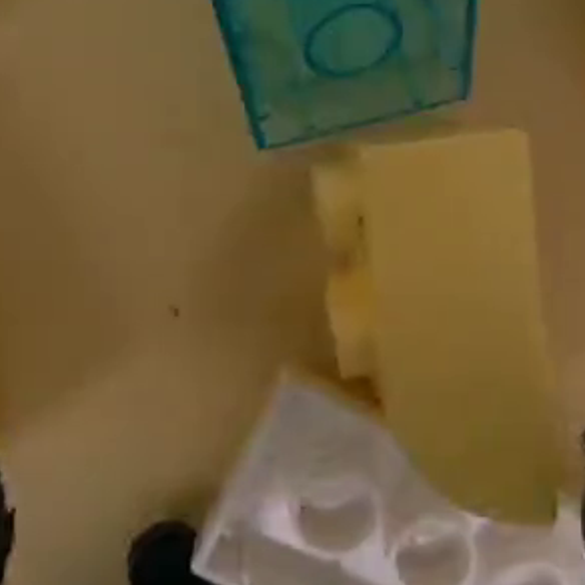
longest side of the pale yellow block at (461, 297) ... 4.4 cm
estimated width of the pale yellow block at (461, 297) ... 2.6 cm
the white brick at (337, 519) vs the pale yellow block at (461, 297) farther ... the white brick
